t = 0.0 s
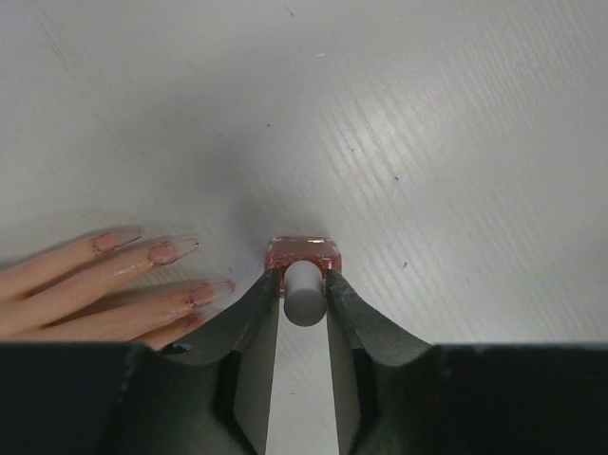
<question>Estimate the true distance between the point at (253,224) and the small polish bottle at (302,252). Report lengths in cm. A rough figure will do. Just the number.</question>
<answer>4</answer>
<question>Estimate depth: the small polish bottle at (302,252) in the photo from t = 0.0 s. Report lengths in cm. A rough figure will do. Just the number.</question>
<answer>17</answer>
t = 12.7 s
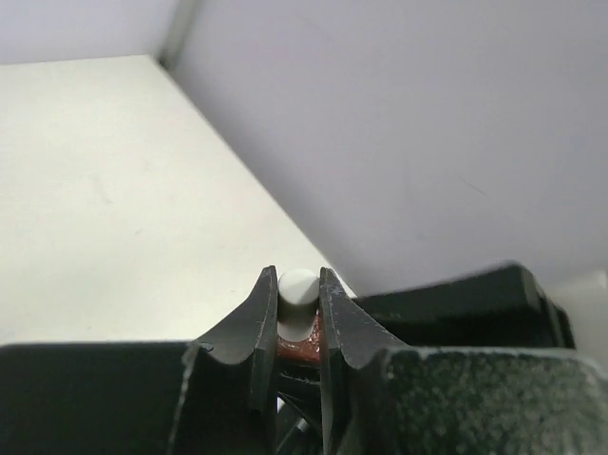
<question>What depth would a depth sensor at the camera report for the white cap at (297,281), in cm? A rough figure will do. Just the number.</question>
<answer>13</answer>
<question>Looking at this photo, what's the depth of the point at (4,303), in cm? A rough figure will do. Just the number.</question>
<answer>44</answer>
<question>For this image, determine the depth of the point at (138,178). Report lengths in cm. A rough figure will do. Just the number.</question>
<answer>63</answer>
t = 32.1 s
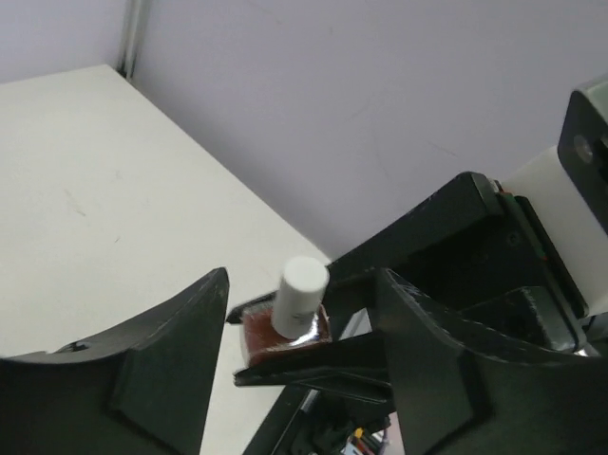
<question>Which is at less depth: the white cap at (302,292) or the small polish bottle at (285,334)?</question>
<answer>white cap</answer>
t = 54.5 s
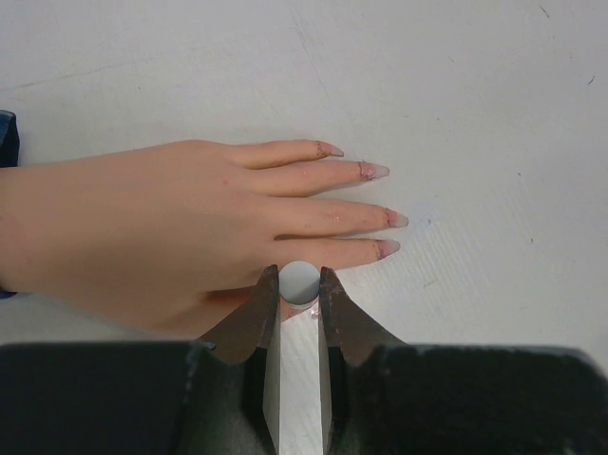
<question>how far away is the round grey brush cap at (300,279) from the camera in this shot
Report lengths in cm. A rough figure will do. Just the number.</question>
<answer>13</answer>
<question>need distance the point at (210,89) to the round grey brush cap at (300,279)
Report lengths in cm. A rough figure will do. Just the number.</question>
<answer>13</answer>
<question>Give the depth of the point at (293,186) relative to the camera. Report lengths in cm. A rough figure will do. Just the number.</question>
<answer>18</answer>
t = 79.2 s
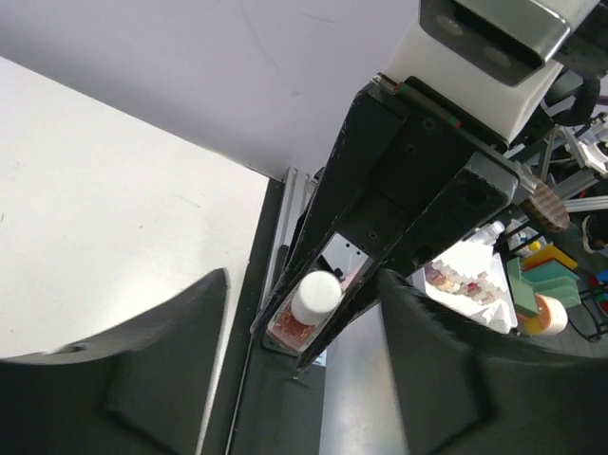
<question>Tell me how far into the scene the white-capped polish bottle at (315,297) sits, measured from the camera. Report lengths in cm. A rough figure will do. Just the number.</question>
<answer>14</answer>
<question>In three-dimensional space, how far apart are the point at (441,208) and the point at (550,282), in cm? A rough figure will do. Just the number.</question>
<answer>268</answer>
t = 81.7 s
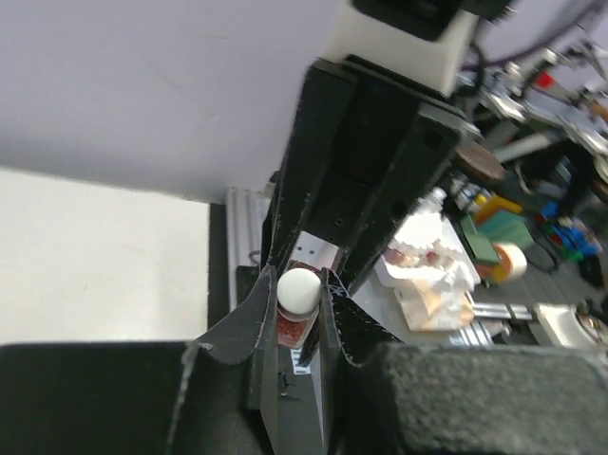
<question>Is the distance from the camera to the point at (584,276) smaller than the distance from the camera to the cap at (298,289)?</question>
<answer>No</answer>
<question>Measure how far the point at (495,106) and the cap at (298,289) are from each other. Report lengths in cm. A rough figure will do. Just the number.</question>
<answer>234</answer>
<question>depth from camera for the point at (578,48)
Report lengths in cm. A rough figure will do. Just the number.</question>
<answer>246</answer>
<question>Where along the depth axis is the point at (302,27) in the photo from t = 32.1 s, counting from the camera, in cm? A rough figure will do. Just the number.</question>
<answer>60</answer>
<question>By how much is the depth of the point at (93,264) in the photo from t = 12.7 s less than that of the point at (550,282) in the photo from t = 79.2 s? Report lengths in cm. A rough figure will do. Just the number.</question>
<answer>183</answer>
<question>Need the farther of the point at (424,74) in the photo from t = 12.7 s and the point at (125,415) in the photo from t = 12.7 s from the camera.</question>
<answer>point at (424,74) in the photo from t = 12.7 s</answer>
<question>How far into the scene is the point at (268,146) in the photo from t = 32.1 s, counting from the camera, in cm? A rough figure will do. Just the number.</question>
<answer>76</answer>
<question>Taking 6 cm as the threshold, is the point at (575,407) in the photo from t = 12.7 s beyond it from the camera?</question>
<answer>No</answer>
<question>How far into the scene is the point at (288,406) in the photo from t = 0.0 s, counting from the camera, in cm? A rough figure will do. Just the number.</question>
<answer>22</answer>
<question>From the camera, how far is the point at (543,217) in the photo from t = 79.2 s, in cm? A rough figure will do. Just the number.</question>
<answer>171</answer>
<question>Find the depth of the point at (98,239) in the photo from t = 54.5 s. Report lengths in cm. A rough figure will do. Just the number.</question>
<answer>14</answer>
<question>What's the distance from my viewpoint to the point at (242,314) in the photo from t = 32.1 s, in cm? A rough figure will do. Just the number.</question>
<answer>16</answer>
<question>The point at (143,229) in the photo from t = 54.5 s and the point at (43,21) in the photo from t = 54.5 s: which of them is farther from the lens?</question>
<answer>point at (43,21) in the photo from t = 54.5 s</answer>
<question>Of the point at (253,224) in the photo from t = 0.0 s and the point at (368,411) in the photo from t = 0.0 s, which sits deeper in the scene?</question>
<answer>point at (253,224) in the photo from t = 0.0 s</answer>
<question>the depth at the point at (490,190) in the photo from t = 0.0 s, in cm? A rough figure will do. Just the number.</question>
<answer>19</answer>
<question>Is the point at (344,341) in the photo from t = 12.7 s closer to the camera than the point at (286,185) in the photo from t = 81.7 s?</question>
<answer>Yes</answer>
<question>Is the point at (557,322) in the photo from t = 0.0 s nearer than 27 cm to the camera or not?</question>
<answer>Yes</answer>
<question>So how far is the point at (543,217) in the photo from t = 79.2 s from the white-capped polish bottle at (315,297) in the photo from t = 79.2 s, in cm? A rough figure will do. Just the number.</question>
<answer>191</answer>
